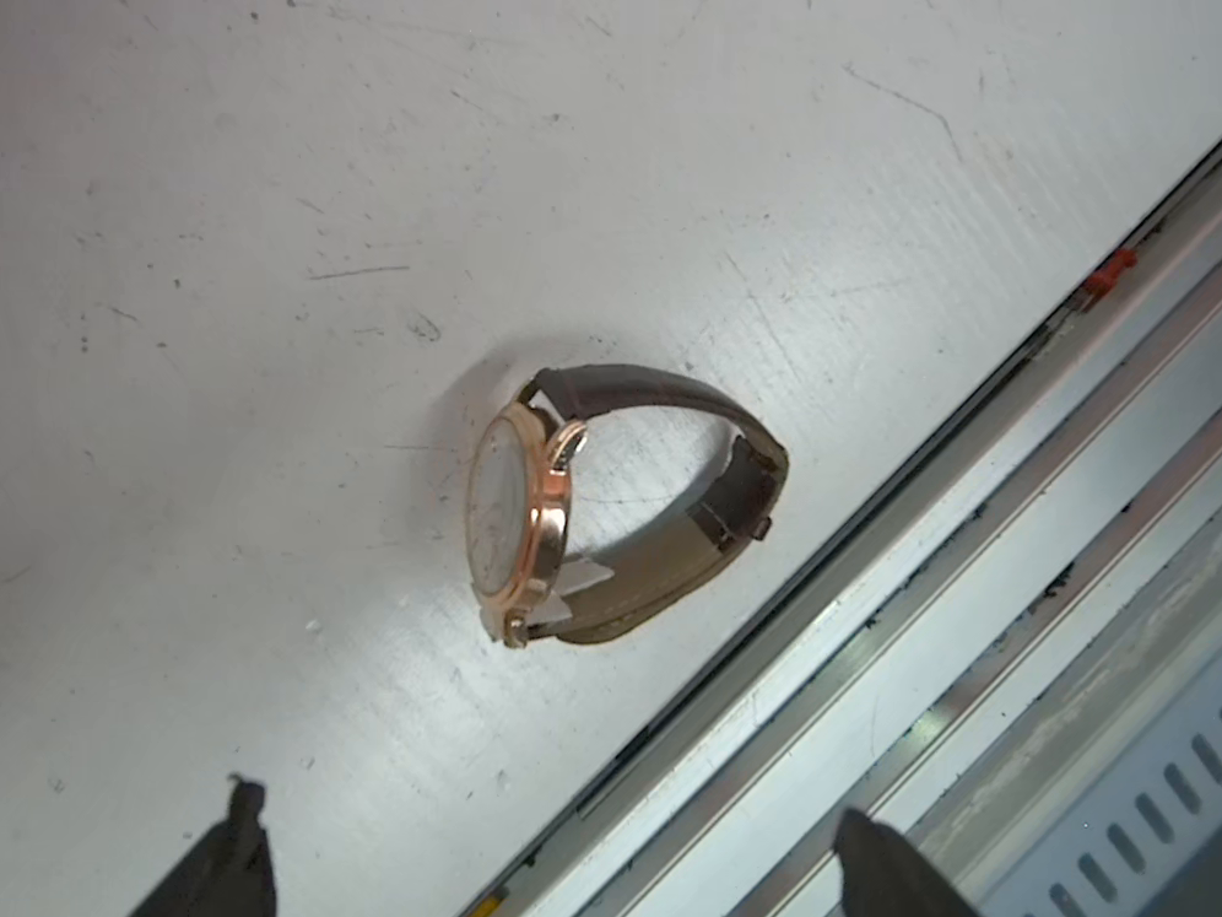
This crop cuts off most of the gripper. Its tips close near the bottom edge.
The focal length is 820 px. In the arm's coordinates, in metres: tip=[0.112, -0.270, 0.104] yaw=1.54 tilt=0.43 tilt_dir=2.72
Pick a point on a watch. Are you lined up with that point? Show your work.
Watch: at (578, 609)
Going straight down, the gripper lands at: (482, 634)
Offset right in the picture ≈ 0.021 m
Offset up in the picture ≈ 0.004 m
Picture right, in the arm's axes = (cos(yaw), sin(yaw)) = (cos(1.54), sin(1.54)) = (0.031, 1.000)
Picture up, in the arm's axes = (-sin(yaw), cos(yaw)) = (-1.000, 0.031)
Move = offset right · picture right + offset up · picture up = 0.021 · (0.031, 1.000) + 0.004 · (-1.000, 0.031) = (-0.003, 0.021) m
Goal = tip + move = (0.112, -0.270) + (-0.003, 0.021) = (0.109, -0.249) m
Distance to move = √((-0.003)² + 0.021²) = 0.021 m
Lined up (within 0.02 m)? 0.021 ≥ 0.02, so no
